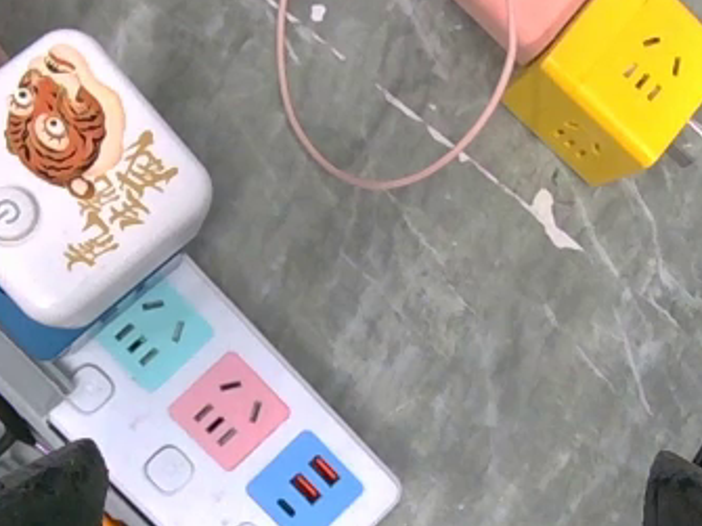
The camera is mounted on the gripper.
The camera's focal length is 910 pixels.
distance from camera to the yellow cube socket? approximately 34.3 centimeters
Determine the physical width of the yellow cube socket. approximately 7.4 centimeters
